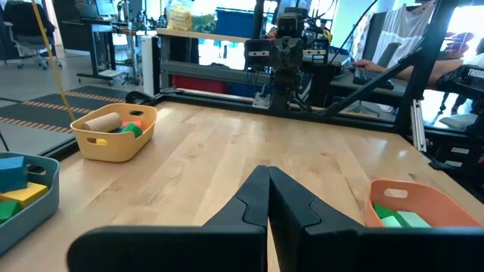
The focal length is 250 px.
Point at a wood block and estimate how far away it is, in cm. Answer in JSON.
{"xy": [26, 196], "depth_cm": 27.6}
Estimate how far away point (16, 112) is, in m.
2.605
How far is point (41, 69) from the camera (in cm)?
440.9
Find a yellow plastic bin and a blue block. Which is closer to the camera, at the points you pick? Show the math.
Yellow plastic bin: at (122, 146), depth ≈ 40.2 cm
Blue block: at (12, 165), depth ≈ 27.7 cm
Comparison: 27.7 < 40.2
Closer: blue block
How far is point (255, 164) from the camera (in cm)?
46.3
